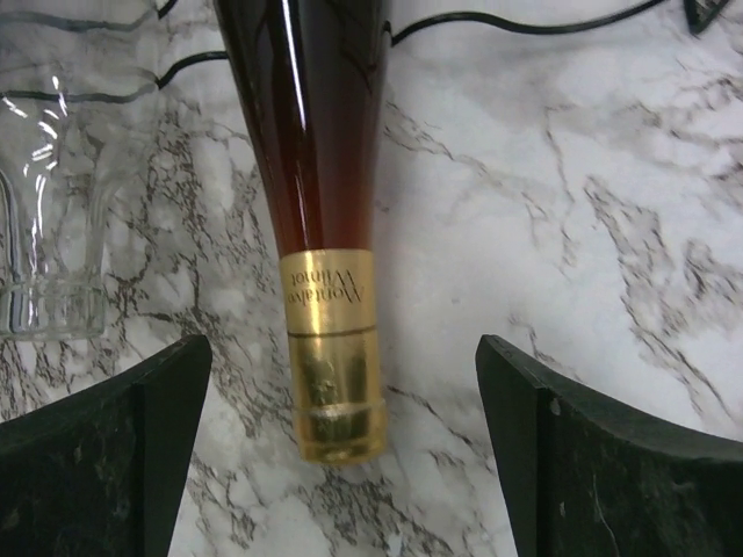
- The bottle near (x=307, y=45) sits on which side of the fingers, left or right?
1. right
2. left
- 2.
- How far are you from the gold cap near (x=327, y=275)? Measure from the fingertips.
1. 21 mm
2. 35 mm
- 1.
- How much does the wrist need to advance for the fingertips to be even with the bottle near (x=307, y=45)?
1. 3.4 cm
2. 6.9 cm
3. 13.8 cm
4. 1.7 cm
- 2.
